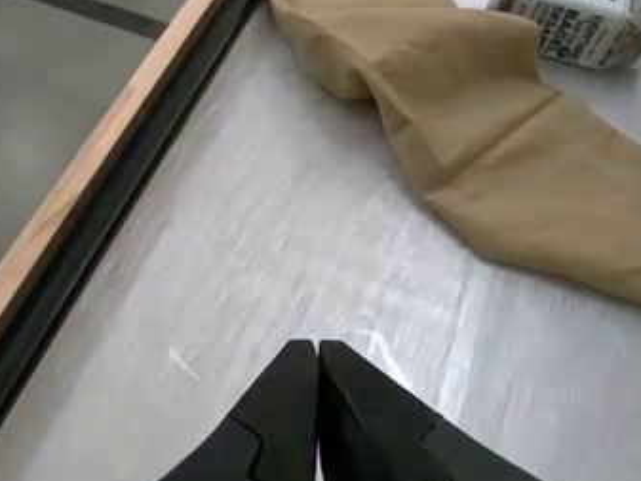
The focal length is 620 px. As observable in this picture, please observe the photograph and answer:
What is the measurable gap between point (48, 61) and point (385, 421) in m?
1.56

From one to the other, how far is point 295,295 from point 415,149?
0.10 m

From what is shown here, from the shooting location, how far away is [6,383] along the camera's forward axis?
0.25 m

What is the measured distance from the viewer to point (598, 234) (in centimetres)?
33.5

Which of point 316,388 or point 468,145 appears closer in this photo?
point 316,388

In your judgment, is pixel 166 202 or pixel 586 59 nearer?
pixel 166 202

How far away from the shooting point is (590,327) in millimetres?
320

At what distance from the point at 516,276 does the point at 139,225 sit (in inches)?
7.73

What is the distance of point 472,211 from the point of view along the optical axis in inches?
13.18

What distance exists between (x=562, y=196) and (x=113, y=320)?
24.7 cm

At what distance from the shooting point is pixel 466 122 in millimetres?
357

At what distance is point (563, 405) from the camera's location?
296mm

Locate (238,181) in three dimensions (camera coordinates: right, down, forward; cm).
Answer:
(-4.5, -3.2, 33.3)

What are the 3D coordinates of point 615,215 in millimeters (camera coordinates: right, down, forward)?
(157, -13, 344)

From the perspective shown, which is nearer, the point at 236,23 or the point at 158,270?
the point at 158,270

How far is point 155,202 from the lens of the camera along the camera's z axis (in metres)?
0.32

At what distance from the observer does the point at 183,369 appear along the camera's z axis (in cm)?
27.6

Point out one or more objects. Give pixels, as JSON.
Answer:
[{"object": "white-lidded clear jar", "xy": [579, 4]}]
